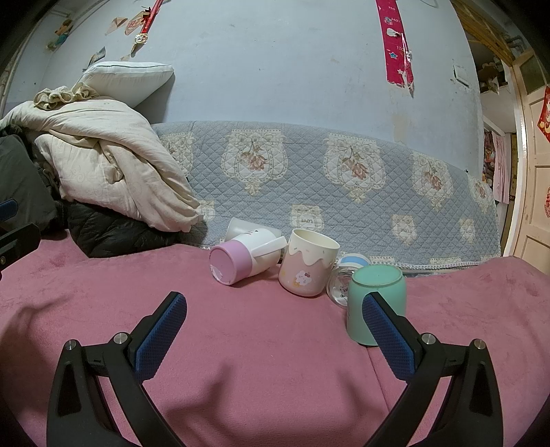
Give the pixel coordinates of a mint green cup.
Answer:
(360, 309)

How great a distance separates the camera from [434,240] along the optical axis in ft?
1.70

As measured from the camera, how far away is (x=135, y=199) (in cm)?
34.8

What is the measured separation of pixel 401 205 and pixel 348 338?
0.46 m

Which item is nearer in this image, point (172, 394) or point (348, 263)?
point (172, 394)

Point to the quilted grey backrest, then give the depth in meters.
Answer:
(344, 179), 0.556 meters

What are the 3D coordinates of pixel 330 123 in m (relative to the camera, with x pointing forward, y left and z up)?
(0.620, -0.185, 0.359)

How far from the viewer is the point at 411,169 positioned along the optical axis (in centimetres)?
54.1

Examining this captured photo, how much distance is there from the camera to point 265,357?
0.19m

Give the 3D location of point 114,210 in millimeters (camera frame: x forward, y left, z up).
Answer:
(316, 305, 41)

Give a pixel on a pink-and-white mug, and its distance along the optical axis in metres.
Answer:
(241,263), 0.300 metres

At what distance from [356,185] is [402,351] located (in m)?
0.55

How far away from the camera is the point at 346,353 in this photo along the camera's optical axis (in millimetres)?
211

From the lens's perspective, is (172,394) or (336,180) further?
(336,180)

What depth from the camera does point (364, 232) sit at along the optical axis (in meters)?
0.53

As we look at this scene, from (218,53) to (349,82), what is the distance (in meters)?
0.51

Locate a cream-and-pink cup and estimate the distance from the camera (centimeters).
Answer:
(308, 268), 31.1 centimeters

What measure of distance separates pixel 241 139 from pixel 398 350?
62.6 cm

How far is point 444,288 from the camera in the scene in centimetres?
36.2

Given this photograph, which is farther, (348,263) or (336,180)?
(336,180)

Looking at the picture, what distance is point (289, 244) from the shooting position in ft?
1.08
